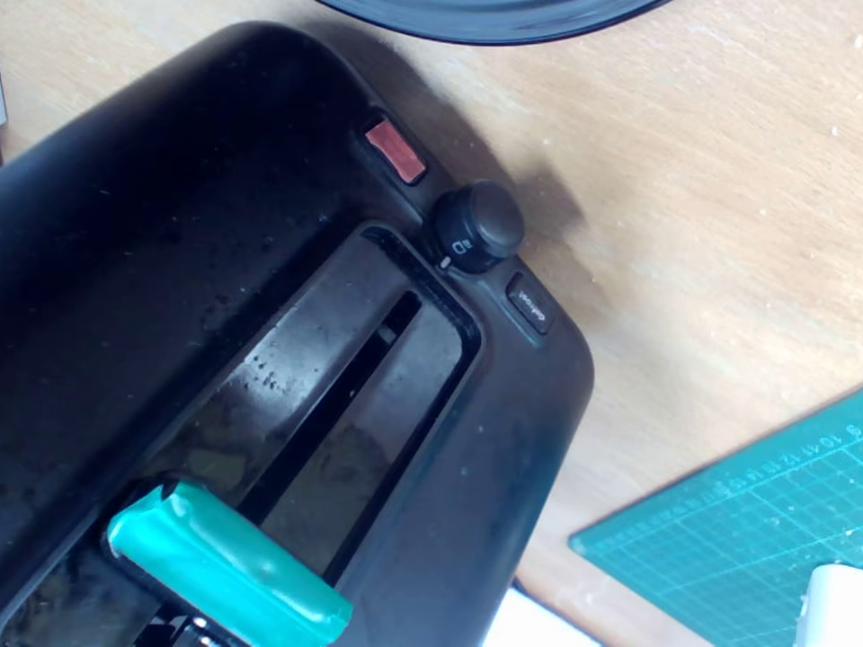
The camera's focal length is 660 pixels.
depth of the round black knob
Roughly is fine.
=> about 276 mm
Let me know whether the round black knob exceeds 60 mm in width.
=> no
